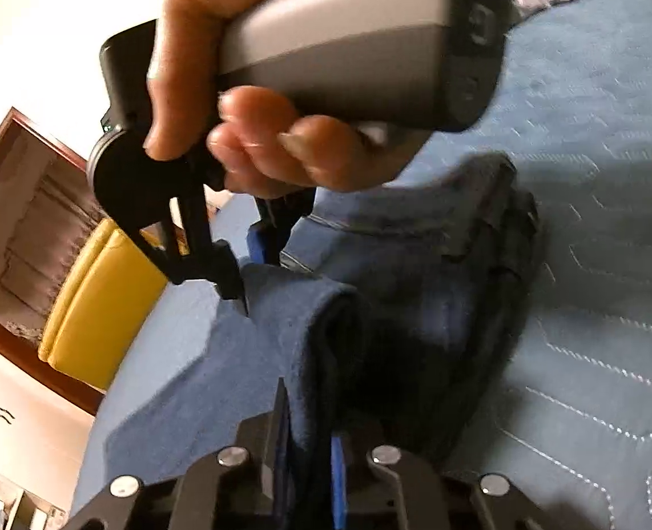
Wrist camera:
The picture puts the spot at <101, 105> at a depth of 6 ft.
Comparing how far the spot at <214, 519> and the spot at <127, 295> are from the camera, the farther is the spot at <127, 295>.
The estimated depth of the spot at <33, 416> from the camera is 5 ft.
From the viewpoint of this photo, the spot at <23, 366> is 6 ft away.
